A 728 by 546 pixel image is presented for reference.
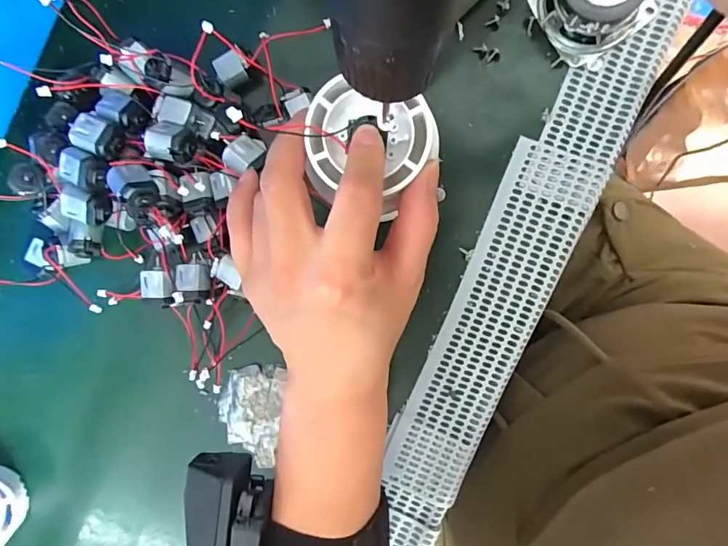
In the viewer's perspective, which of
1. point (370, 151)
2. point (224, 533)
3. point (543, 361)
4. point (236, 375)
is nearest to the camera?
point (370, 151)

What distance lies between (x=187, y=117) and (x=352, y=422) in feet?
0.610

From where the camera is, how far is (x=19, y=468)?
0.309 metres

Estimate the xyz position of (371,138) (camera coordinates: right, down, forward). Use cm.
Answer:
(0.3, -5.6, 18.8)

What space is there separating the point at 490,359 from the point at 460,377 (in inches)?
0.84

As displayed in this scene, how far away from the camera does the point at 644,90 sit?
0.252m

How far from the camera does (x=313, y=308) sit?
18.4 centimetres

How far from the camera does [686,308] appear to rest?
0.315 meters

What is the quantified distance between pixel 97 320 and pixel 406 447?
21.8cm

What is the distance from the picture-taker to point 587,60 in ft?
0.846

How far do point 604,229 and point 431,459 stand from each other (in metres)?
0.222

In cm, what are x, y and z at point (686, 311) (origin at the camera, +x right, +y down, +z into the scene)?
(22.4, 2.7, 31.2)

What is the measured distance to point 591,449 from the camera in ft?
0.870

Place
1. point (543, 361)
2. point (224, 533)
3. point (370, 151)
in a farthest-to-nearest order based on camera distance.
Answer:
point (543, 361), point (224, 533), point (370, 151)

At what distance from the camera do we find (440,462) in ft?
0.924

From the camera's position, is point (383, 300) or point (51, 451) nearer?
point (383, 300)

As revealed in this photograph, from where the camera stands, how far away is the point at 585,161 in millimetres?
260

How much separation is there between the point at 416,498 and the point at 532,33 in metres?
0.291

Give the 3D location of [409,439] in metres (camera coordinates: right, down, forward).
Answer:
(0.029, 0.105, 0.284)

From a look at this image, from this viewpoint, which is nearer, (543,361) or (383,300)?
(383,300)

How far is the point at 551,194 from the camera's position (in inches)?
10.38

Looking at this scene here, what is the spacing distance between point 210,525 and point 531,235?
0.760 feet
